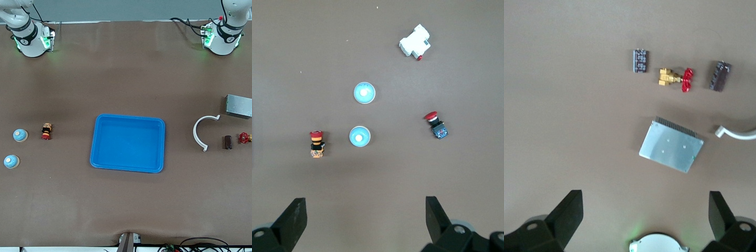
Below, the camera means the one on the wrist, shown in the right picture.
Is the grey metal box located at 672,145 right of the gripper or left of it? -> right
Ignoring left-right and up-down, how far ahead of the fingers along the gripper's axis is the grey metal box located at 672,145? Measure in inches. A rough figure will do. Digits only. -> 14
